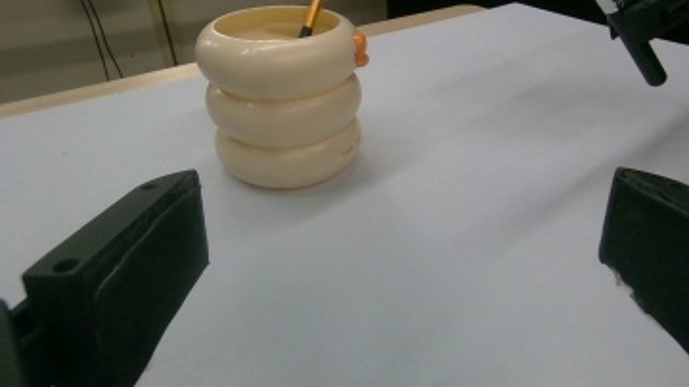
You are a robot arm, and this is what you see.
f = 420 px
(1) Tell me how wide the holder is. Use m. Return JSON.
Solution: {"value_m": 0.098}
